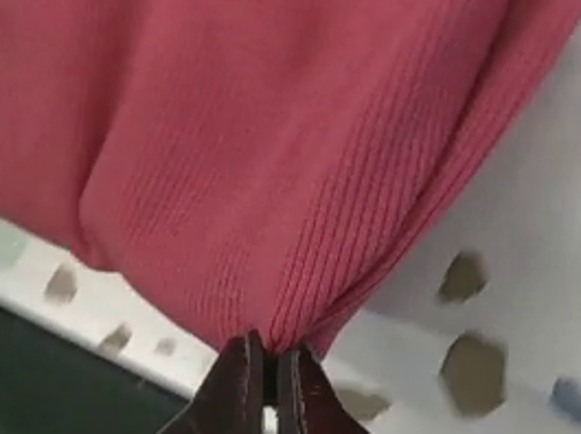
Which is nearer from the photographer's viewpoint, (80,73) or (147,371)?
(80,73)

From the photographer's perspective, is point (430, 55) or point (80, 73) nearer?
point (430, 55)

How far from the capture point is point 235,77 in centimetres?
17.5

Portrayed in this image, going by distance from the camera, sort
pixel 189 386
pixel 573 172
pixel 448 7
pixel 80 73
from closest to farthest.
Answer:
1. pixel 448 7
2. pixel 573 172
3. pixel 80 73
4. pixel 189 386

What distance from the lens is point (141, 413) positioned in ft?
0.708

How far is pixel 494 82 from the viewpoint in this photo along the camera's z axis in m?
0.153

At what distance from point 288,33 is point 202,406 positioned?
0.282 feet

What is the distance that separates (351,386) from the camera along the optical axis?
0.193m

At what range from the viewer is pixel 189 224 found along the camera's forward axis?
172 mm

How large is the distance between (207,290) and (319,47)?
5.1 cm

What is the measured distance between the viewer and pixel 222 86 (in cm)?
17.6

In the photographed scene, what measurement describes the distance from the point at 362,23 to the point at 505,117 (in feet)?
0.102

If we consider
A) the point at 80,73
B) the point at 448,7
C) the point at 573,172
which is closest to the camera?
the point at 448,7

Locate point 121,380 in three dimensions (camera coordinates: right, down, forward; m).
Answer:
(-0.043, 0.042, 0.218)

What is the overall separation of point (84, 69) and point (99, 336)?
71mm

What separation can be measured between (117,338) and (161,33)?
3.16 inches

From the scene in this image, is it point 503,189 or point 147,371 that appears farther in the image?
point 147,371

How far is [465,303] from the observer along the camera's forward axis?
0.179 metres

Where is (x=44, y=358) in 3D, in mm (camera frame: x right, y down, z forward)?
(-65, 38, 227)

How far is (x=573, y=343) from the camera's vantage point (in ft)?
0.561

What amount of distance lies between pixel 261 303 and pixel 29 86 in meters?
0.081

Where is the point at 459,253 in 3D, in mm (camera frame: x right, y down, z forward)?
(35, 8, 178)

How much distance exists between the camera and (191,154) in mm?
177
